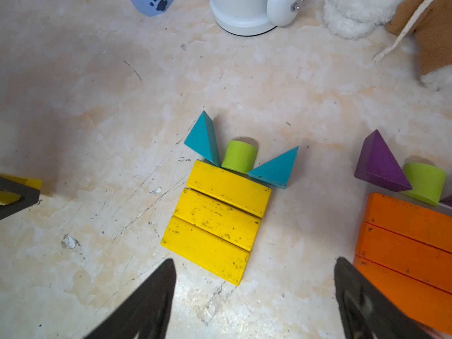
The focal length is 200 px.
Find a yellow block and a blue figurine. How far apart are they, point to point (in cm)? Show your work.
Yellow block: pixel (214, 254), depth: about 19.6 cm
Blue figurine: pixel (151, 0), depth: about 27.5 cm
Offset in the image plane: about 31.3 cm
Depth offset = 27.5 - 19.6 = 7.9 cm
Distance = sqrt(offset in the image plane^2 + depth offset^2) = sqrt(31.3^2 + 7.9^2) = 32.3 cm
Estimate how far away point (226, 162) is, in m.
0.216
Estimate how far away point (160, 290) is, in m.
0.083
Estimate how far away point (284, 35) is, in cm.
25.9
